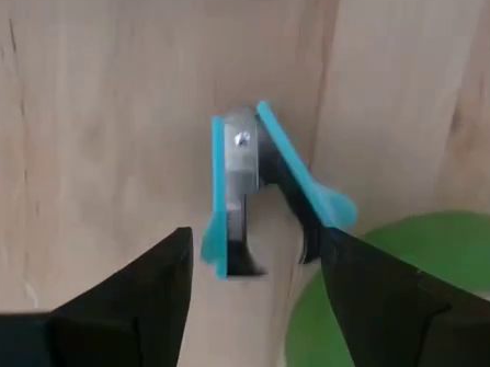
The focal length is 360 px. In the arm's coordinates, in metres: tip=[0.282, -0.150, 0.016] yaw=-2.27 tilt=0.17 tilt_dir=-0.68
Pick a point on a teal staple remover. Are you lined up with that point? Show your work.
Teal staple remover: at (258, 160)
Spot straight below the gripper: (255, 226)
Gap right in the picture ≈ 0.001 m
Gap up in the picture ≈ 0.025 m
Picture right, in the arm's axes = (cos(yaw), sin(yaw)) = (cos(-2.27), sin(-2.27)) = (-0.644, -0.765)
Picture up, in the arm's axes = (-sin(yaw), cos(yaw)) = (0.765, -0.644)
Move = gap right × picture right + gap up × picture up = 0.001 × (-0.644, -0.765) + 0.025 × (0.765, -0.644) = (0.018, -0.017) m
Target = tip + move = (0.282, -0.150) + (0.018, -0.017) = (0.300, -0.167) m
Distance to move = √(0.018² + (-0.017)²) = 0.025 m
Lined up (within 0.02 m)? 0.025 ≥ 0.02, so no
